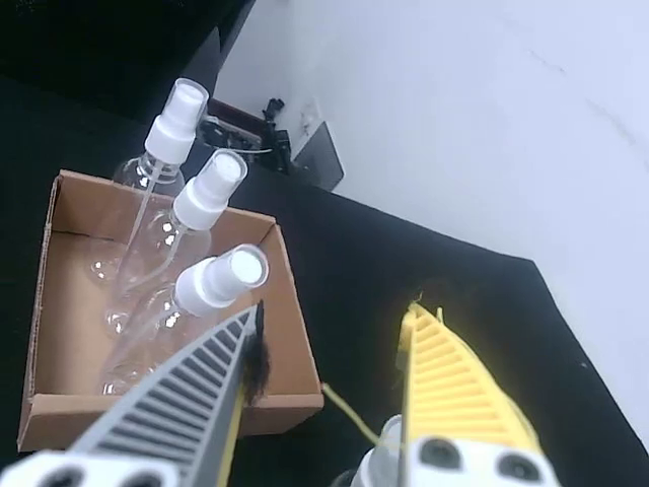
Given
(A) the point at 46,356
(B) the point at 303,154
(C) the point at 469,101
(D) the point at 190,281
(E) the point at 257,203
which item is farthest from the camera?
(B) the point at 303,154

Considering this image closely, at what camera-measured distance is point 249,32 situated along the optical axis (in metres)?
1.683

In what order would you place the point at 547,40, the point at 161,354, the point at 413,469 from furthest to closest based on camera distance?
the point at 547,40
the point at 161,354
the point at 413,469

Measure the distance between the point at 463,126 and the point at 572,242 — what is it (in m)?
0.326

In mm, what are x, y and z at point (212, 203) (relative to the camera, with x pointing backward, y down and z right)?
(-235, -18, -51)

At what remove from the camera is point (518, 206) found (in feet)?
2.666

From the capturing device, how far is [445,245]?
0.667 metres

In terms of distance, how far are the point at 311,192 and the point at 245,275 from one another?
1.248 feet

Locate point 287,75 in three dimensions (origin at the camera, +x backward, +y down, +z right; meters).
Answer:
(-1.609, -0.569, -0.088)

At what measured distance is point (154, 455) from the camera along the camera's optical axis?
7.9 cm

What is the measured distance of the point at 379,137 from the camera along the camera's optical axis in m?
1.151

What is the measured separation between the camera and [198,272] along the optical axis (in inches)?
7.92

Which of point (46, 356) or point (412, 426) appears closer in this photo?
point (412, 426)

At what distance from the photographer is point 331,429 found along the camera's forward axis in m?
0.345

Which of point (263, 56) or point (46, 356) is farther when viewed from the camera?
point (263, 56)

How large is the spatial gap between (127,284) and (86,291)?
0.035 meters

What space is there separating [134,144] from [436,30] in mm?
818

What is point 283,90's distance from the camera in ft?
5.300

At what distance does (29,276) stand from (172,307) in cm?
14.1

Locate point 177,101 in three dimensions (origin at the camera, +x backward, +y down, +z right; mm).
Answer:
(-245, -73, -71)

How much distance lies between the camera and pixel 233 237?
38.3cm

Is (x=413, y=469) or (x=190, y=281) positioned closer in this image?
(x=413, y=469)

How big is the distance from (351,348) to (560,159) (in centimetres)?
55.4
